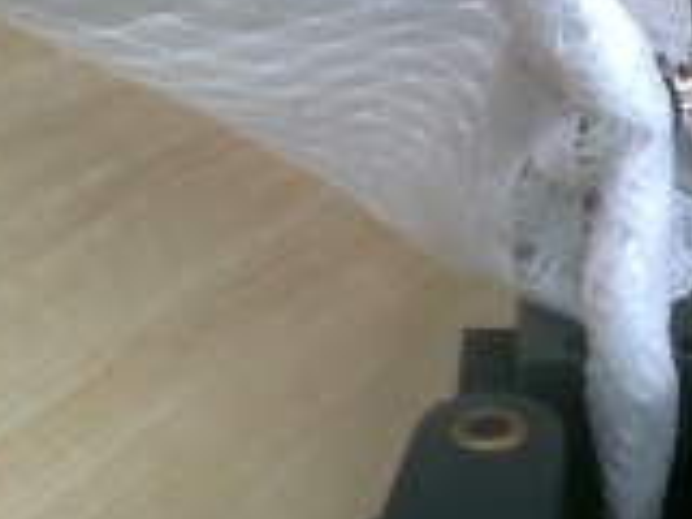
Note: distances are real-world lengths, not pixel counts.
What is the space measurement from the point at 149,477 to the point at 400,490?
7.7 centimetres

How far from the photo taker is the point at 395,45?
0.094 meters

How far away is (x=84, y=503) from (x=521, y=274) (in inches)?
2.71

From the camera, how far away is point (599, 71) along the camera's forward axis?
0.080 m

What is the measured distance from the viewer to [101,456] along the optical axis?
13.4 cm

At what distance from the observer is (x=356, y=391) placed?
157mm

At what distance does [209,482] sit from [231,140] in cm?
5.4

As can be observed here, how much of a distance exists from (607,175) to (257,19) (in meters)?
0.039

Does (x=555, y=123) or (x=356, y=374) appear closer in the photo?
(x=555, y=123)

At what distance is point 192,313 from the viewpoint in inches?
5.78

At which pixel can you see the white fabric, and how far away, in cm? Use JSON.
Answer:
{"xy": [624, 330], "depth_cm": 7.7}

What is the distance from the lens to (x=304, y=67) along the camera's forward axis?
0.324ft

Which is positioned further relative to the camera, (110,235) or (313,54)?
(110,235)

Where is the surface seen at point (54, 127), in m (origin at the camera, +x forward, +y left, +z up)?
(0.143, 0.041, 0.019)

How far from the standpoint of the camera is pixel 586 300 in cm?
8.1

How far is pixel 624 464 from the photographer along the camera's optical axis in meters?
0.077

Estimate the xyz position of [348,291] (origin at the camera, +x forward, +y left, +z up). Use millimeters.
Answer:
(161, -1, -5)

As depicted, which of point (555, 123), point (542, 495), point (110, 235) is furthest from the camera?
point (110, 235)
